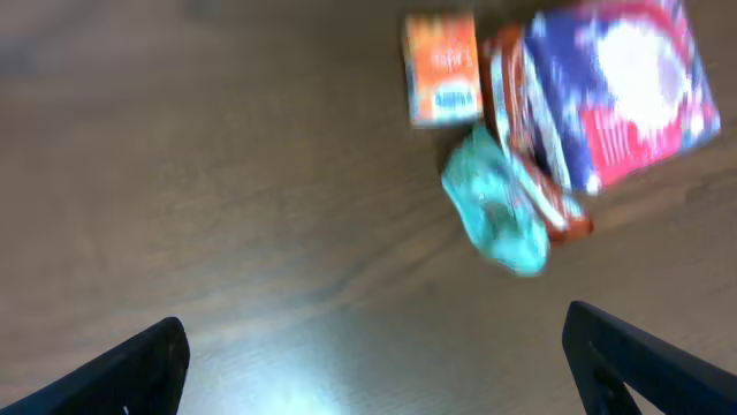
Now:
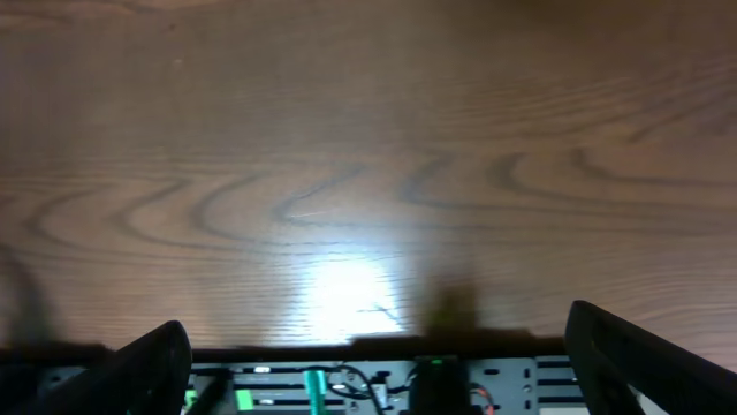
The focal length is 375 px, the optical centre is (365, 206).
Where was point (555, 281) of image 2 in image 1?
out of view
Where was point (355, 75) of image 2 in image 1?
out of view
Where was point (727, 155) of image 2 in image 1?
out of view
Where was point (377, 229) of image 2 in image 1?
out of view
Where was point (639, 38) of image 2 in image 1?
[543, 340]
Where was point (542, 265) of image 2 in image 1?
out of view
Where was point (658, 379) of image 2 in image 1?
on the gripper
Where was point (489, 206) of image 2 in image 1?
out of view
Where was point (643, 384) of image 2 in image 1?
on the gripper
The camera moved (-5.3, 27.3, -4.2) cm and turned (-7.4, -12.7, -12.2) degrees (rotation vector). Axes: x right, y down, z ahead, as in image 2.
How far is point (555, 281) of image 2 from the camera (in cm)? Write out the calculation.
Match in image 1: out of view, so can't triangulate
Depth by eye ~ 38.8 cm
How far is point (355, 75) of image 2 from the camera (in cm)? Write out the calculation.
Match in image 1: out of view, so can't triangulate
Depth by eye ~ 37.8 cm
